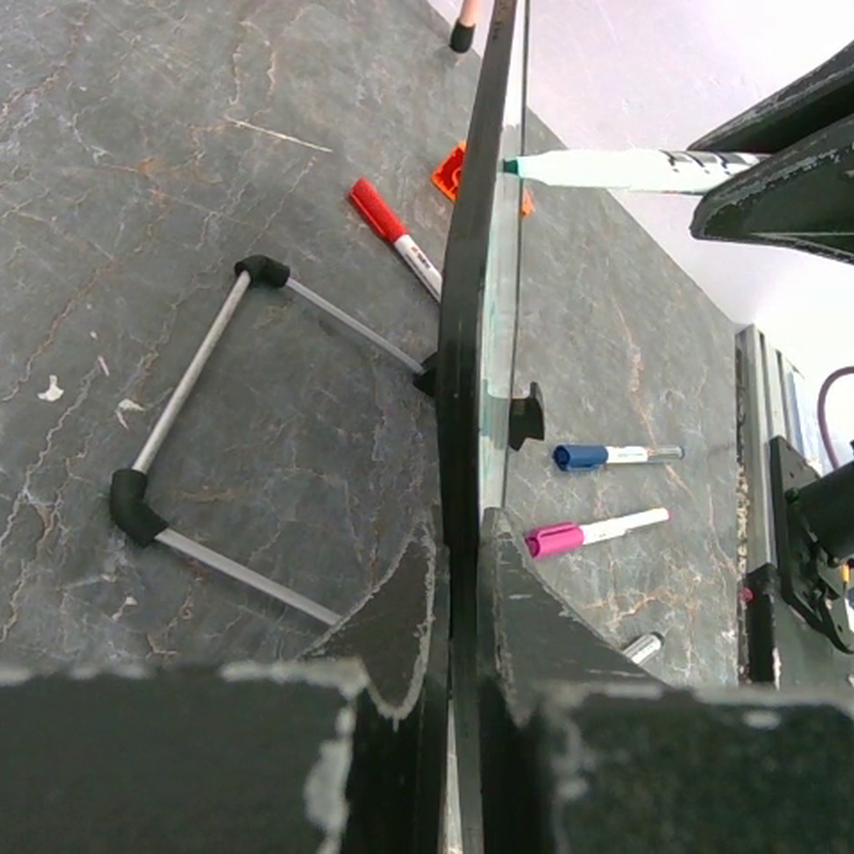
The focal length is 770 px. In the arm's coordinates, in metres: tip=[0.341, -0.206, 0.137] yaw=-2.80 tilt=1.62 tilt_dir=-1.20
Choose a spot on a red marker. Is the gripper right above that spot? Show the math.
Red marker: at (397, 232)
Spot straight below the gripper: (205, 736)
Error right in the picture ~ 0.039 m
Error up in the picture ~ 0.288 m
Picture right, in the arm's axes = (cos(yaw), sin(yaw)) = (cos(-2.80), sin(-2.80)) = (-0.942, -0.335)
Picture up, in the arm's axes = (-sin(yaw), cos(yaw)) = (0.335, -0.942)
Move = error right * picture right + error up * picture up = 0.039 * (-0.942, -0.335) + 0.288 * (0.335, -0.942) = (0.060, -0.284) m
Goal = tip + move = (0.341, -0.206) + (0.060, -0.284) = (0.401, -0.490) m
Length of the move = sqrt(0.060**2 + (-0.284)**2) = 0.290 m
Lined up (within 0.02 m)? 0.290 >= 0.02, so no
